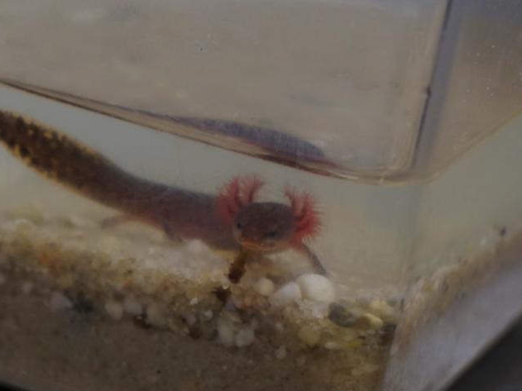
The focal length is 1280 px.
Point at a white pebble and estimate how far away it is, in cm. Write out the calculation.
Pixel: (317, 288)
Endpoints: (298, 278), (334, 296)
Span in pixels = sqrt((334 - 298)^2 + (296 - 278)^2) = 40 px
Real span ≈ 1.2 cm
Distance = focal length * real span / span in pixels = 1280 * 1.2 / 40 = 38.4 cm
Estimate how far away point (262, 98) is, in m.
0.377
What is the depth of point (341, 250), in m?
0.379
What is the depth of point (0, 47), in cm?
40.5
